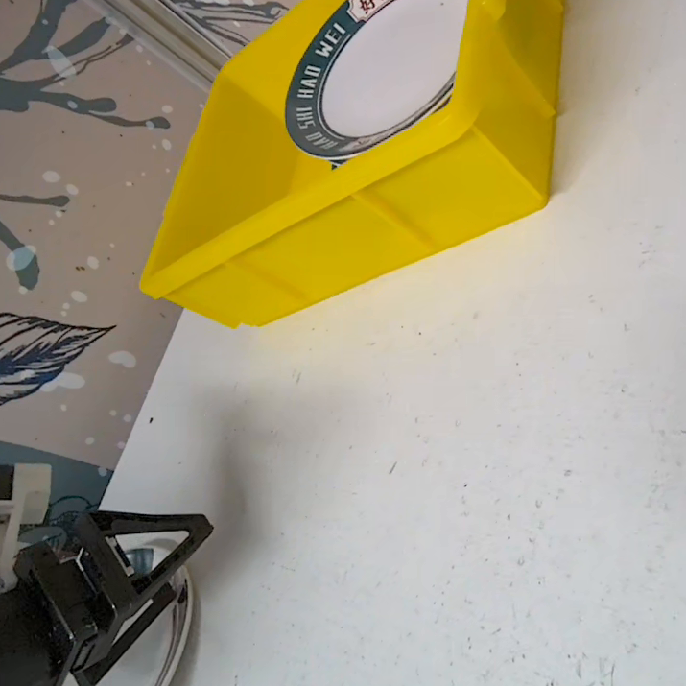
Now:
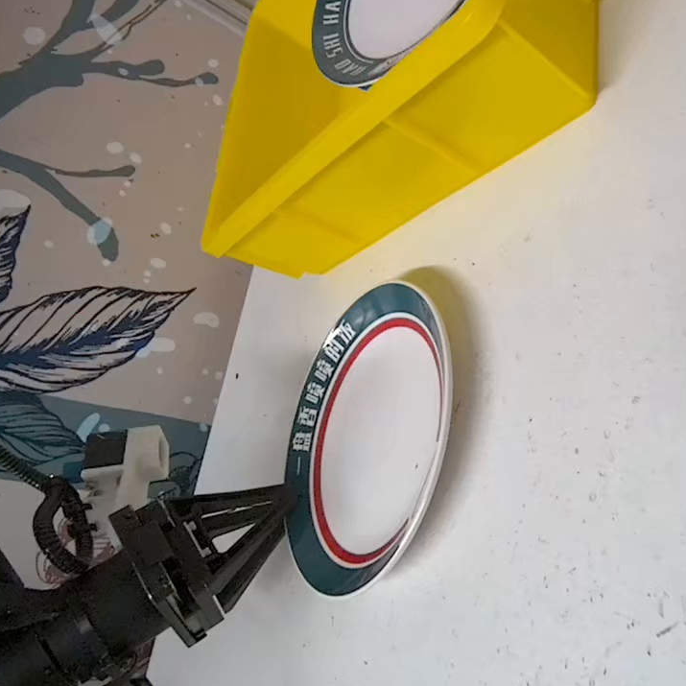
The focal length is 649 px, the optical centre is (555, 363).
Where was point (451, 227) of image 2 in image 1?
[400, 297]
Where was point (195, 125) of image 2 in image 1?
[139, 165]
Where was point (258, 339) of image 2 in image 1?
[182, 385]
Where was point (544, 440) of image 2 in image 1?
[477, 506]
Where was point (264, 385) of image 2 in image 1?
[182, 432]
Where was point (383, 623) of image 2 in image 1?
[293, 683]
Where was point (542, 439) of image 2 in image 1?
[475, 505]
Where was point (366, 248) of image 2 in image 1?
[310, 307]
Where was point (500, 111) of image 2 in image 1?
[461, 200]
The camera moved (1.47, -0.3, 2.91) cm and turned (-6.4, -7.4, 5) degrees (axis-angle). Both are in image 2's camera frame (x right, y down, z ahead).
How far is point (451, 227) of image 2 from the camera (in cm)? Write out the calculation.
Match in image 1: (400, 297)
Lens distortion: small, but non-square pixels can throw off triangulation
Depth by eye ≈ 45.7 cm
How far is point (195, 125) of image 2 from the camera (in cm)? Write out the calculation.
Match in image 1: (139, 165)
Lens distortion: small, but non-square pixels can throw off triangulation
Depth by eye ≈ 75.1 cm
